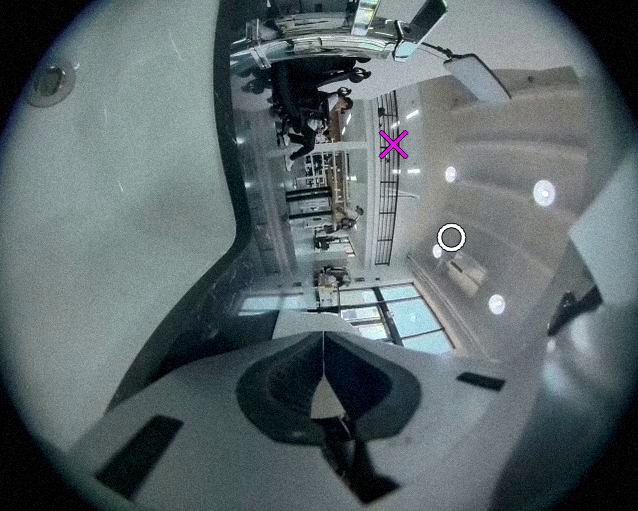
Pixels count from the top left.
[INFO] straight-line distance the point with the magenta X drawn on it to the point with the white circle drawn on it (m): 4.12
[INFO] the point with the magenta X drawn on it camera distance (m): 4.61
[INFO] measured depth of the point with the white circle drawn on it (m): 4.56
